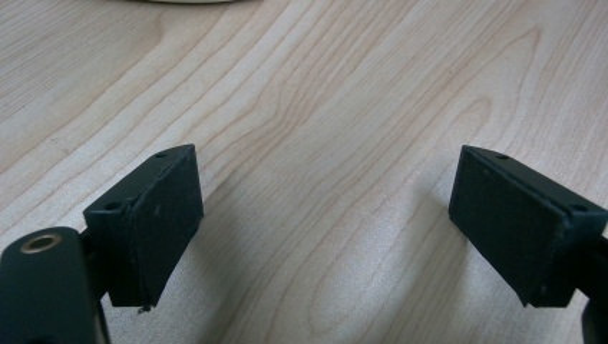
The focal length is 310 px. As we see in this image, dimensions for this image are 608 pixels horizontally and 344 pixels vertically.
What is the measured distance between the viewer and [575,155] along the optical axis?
0.363 ft

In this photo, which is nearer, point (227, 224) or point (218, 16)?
point (227, 224)

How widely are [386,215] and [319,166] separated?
28 millimetres

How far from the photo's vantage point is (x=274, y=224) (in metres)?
0.101

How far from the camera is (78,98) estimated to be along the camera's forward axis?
0.119 m

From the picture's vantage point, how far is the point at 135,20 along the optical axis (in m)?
0.136

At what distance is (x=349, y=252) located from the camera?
0.097m

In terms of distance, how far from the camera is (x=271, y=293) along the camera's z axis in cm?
9.2

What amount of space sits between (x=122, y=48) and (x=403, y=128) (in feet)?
0.391

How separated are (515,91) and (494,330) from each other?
9.0 centimetres

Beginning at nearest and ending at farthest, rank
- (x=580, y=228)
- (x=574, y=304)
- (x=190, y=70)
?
(x=580, y=228) → (x=574, y=304) → (x=190, y=70)

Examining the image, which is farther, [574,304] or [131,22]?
[131,22]

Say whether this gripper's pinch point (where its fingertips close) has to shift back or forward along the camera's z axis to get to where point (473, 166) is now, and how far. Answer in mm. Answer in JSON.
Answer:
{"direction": "back", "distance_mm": 30}

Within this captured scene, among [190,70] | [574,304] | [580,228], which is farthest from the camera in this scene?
[190,70]

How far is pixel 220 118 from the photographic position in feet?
0.382

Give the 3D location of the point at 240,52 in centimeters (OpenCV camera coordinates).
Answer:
(-2.7, -5.0, 12.9)

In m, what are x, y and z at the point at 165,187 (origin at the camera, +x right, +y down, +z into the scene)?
(-0.034, 0.004, 0.075)

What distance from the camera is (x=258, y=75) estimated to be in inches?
4.90

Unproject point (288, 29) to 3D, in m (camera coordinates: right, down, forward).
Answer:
(-0.007, -0.062, 0.134)

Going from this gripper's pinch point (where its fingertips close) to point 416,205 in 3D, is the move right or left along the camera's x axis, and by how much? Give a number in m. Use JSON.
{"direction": "right", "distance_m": 0.028}

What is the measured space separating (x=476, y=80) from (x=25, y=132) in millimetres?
173

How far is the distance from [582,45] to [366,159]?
0.112m

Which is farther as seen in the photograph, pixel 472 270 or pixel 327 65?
pixel 327 65

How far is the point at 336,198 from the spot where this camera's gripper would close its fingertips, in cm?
1.0

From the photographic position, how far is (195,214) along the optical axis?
3.72 inches

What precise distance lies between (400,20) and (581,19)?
0.081m

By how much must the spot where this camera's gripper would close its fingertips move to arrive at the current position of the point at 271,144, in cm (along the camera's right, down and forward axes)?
(-2.2, -1.2, 0.1)
